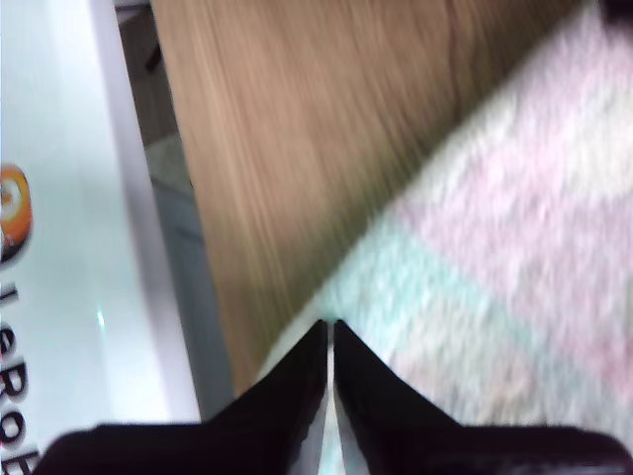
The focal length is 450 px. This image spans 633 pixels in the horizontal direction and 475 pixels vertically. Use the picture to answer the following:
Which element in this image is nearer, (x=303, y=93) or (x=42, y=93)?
(x=303, y=93)

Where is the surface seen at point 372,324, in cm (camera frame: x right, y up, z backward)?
(1.5, -2.6, -13.8)

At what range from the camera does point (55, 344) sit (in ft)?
0.635

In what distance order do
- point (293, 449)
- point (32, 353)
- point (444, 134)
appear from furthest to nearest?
point (32, 353), point (444, 134), point (293, 449)

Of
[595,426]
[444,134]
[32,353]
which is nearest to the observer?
[595,426]

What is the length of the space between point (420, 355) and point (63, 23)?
0.237m

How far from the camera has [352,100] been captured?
16.2 centimetres

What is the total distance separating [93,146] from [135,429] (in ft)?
0.605

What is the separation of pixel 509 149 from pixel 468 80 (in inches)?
1.27

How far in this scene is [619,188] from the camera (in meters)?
0.124

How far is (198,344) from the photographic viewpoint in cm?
17.4

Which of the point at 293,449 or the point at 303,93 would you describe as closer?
the point at 293,449

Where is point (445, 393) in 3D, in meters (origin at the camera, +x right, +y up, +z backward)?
(0.035, -0.044, -0.130)

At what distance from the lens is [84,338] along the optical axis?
0.622 ft

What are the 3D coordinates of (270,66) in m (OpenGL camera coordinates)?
(-0.021, 0.068, -0.177)

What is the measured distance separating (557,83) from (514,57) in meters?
0.018

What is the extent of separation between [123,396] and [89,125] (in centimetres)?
12.3

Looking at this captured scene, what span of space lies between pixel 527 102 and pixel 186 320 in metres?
0.144

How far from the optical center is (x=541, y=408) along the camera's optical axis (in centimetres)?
12.3

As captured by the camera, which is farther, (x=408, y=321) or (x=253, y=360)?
(x=253, y=360)

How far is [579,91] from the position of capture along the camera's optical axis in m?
0.131

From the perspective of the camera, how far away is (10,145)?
0.222 metres

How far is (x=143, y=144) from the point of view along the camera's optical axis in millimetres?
205
